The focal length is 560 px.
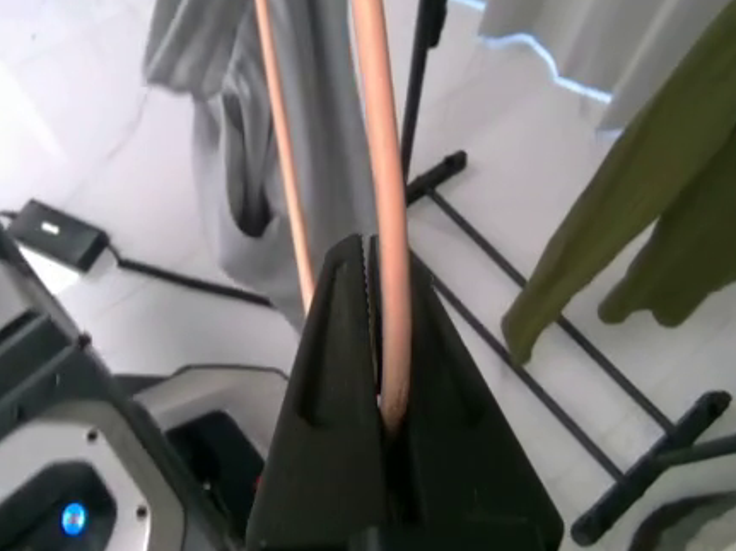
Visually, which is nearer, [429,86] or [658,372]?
[658,372]

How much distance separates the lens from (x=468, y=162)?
1.37 meters

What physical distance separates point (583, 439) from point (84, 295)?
1061mm

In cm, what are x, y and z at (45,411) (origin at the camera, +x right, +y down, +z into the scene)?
(-22.8, 9.7, 37.2)

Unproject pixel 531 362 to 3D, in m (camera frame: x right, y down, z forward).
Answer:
(0.330, 0.177, 1.158)

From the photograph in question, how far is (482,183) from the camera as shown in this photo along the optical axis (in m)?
1.35

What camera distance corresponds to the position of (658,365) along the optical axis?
117.2 centimetres

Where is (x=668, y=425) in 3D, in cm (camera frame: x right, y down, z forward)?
(57.6, 29.0, 111.5)

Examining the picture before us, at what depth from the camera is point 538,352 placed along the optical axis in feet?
3.82

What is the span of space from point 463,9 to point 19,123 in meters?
1.24

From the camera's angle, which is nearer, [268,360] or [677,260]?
[677,260]

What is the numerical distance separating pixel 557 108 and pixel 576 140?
0.11 m

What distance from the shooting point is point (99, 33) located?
1499 mm

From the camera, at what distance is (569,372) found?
1.15 m

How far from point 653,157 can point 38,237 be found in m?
1.20

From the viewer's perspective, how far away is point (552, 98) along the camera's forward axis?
1463 mm

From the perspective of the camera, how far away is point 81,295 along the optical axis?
45.59 inches

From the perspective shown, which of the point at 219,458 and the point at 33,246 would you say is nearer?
the point at 219,458

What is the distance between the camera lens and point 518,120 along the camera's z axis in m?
1.43

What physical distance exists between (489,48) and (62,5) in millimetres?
1232

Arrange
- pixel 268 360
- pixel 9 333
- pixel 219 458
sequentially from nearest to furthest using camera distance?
pixel 9 333, pixel 219 458, pixel 268 360

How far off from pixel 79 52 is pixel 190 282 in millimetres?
809

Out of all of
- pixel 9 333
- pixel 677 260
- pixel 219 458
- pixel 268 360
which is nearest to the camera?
pixel 9 333
